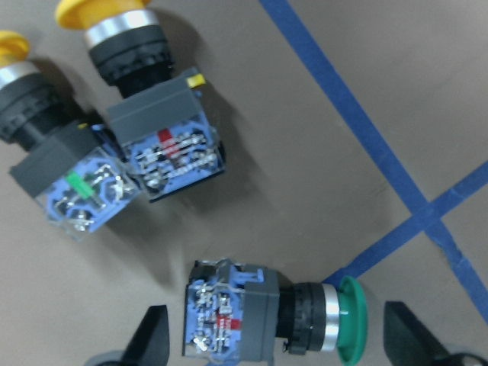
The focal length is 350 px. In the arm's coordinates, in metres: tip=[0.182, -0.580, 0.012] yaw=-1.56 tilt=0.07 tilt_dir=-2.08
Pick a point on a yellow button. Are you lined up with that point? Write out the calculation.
Yellow button: pixel (14, 45)
Where the gripper would land: (273, 311)
Error right in the picture: about -0.098 m
Error up in the picture: about 0.116 m
Picture right, in the arm's axes = (cos(yaw), sin(yaw)) = (cos(-1.56), sin(-1.56)) = (0.011, -1.000)
Picture up, in the arm's axes = (-sin(yaw), cos(yaw)) = (1.000, 0.011)
Move = error right * picture right + error up * picture up = -0.098 * (0.011, -1.000) + 0.116 * (1.000, 0.011) = (0.115, 0.099) m
Target = tip + move = (0.182, -0.580) + (0.115, 0.099) = (0.297, -0.481) m
Distance to move = sqrt(0.115^2 + 0.099^2) = 0.152 m
Lined up (within 0.02 m)? 0.152 >= 0.02, so no
